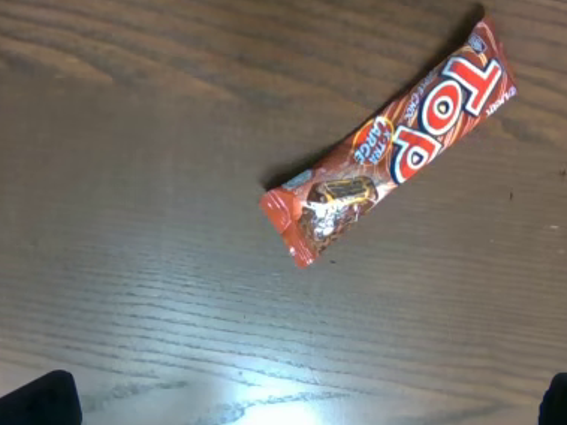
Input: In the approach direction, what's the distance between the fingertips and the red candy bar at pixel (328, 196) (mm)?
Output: 190
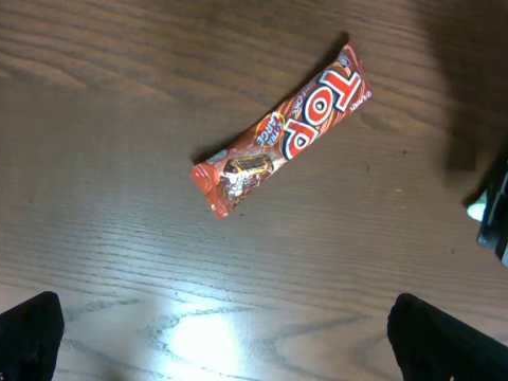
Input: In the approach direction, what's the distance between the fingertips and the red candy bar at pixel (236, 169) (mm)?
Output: 190
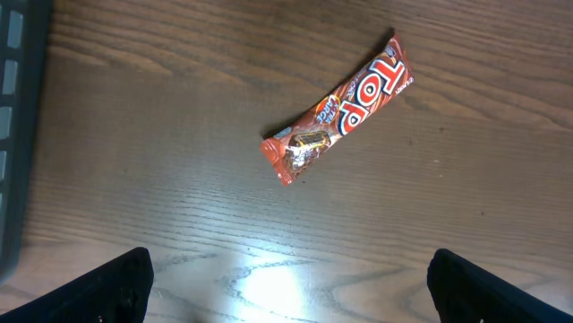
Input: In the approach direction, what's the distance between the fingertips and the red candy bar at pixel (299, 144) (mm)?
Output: 190
